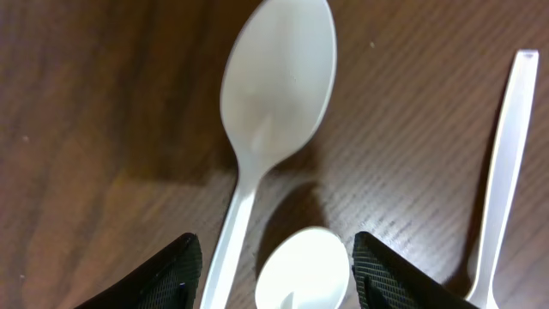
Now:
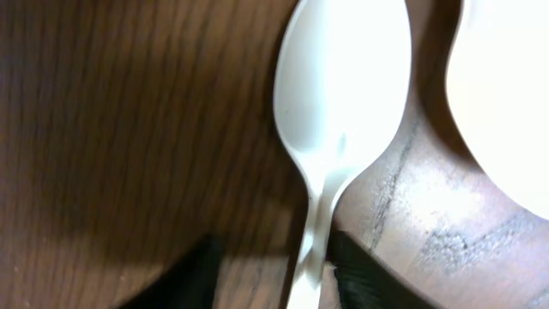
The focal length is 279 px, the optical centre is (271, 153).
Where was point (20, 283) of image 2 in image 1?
out of view
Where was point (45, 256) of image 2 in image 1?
out of view
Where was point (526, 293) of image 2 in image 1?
out of view
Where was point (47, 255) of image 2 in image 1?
out of view
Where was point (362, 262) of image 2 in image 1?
on the gripper
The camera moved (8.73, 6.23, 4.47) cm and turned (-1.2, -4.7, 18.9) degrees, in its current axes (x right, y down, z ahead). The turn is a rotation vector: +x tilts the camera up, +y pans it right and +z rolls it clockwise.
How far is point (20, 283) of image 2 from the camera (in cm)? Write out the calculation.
In image 1: out of view, so can't triangulate
Depth by eye: about 10.3 cm
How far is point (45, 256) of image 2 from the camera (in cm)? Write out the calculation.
In image 1: out of view, so can't triangulate
Depth by eye: about 9.9 cm
